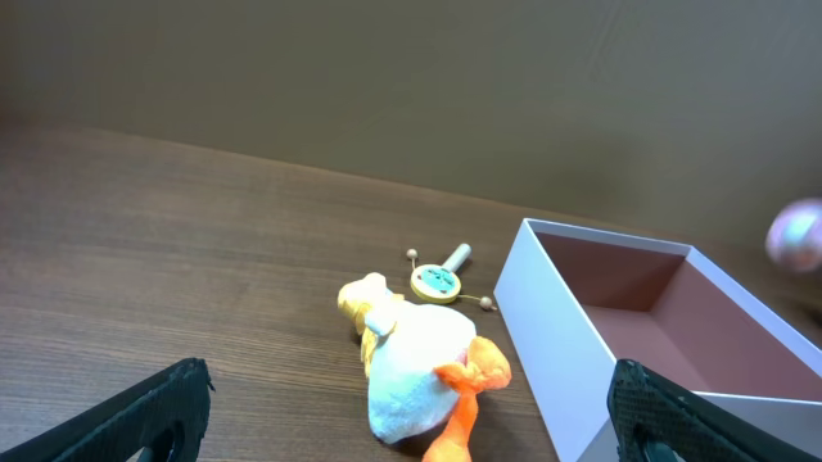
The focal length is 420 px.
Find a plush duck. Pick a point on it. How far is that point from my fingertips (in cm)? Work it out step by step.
Where the fingertips would meet: pixel (408, 378), depth ≈ 9.5 cm
Plush duck: pixel (432, 365), depth ≈ 23.7 cm
Forward = object depth - fingertip depth = 23.7 - 9.5 = 14.2 cm
Right of the fingertips ≈ 1.2 cm
Down from the fingertips ≈ 4.2 cm
Straight-line distance = sqrt(forward^2 + right^2 + down^2) = sqrt(14.2^2 + 1.2^2 + 4.2^2) = 14.9 cm
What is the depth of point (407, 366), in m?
0.24
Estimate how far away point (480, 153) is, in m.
0.60
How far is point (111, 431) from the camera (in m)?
0.07
